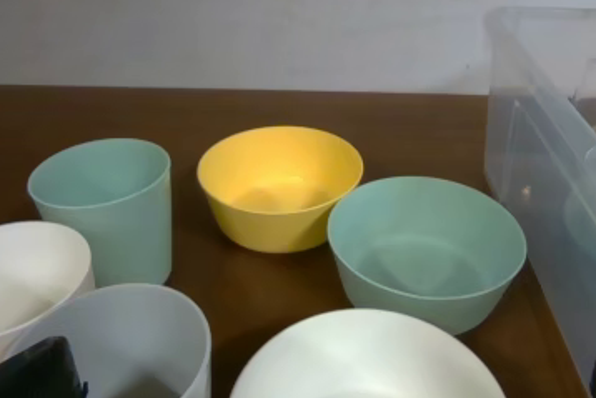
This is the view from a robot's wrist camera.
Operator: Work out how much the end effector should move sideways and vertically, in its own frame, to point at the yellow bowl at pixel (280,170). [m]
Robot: 0.05 m to the left, 0.12 m down.
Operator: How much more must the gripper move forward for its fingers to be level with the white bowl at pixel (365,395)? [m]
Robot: 0.13 m.
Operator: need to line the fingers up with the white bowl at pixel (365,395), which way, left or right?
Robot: Right.
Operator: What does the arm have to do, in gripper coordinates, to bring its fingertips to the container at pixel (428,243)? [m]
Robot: 0.06 m to the right, 0.14 m down, 0.26 m forward.
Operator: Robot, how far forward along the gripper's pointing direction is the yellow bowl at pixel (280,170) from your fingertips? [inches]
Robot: 13 in.
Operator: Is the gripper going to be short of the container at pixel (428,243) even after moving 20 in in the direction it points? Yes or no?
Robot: No.
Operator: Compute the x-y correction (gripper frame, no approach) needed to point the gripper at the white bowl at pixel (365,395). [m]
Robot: 0.01 m to the right, 0.15 m down.
